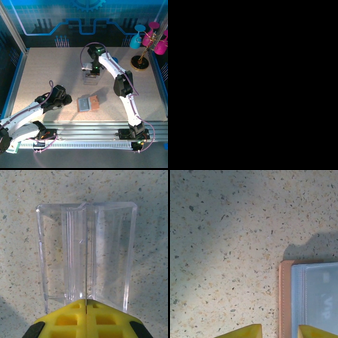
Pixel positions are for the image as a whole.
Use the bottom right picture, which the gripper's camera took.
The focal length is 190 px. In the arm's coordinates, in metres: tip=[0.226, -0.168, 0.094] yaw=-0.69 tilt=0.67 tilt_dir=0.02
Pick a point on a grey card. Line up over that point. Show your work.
Grey card: at (324, 300)
Where the gripper would land: (231, 300)
Error right in the image ≈ 0.097 m
Error up in the image ≈ -0.009 m
Image right, in the arm's axes = (cos(yaw), sin(yaw)) = (cos(-0.69), sin(-0.69)) = (0.771, -0.637)
Image up, in the arm's axes = (-sin(yaw), cos(yaw)) = (0.637, 0.771)
Move = error right × image right + error up × image up = 0.097 × (0.771, -0.637) + (-0.009) × (0.637, 0.771) = (0.069, -0.069) m
New position = tip + move = (0.226, -0.168) + (0.069, -0.069) = (0.295, -0.237) m
Length of the move = √(0.069² + (-0.069)²) = 0.098 m
Already lined up (within 0.02 m)? 0.098 ≥ 0.02, so no
